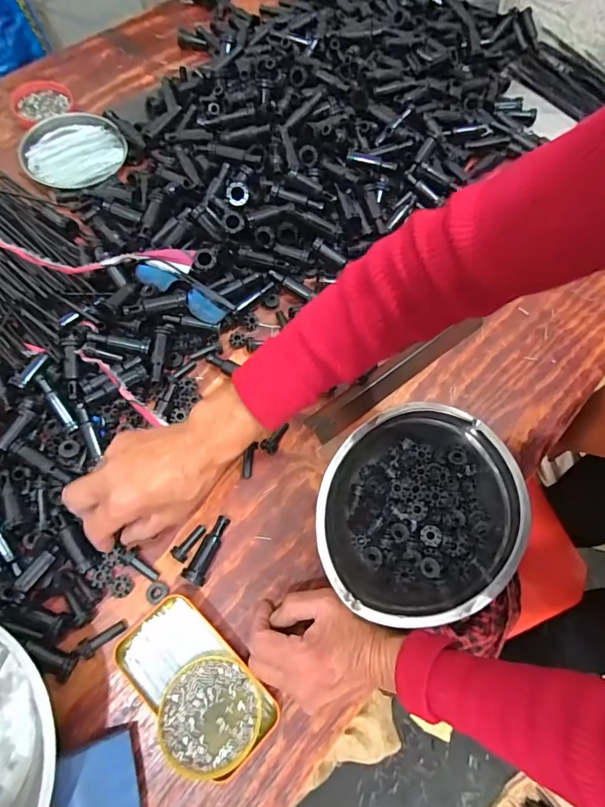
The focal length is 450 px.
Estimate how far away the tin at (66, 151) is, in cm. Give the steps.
Endpoints: (18, 151), (128, 151)
Physical span ≈ 15.1 cm
Apparent span = 128 - 18 = 110 px
Depth = focal length × physical span / apparent span = 450 × 15.1 / 110 = 61.8 cm
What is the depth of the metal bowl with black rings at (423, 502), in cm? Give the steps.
Endpoints: (423, 402), (423, 629)
Physical span ≈ 22.6 cm
Apparent span = 629 - 402 = 227 px
Depth = focal length × physical span / apparent span = 450 × 22.6 / 227 = 44.8 cm
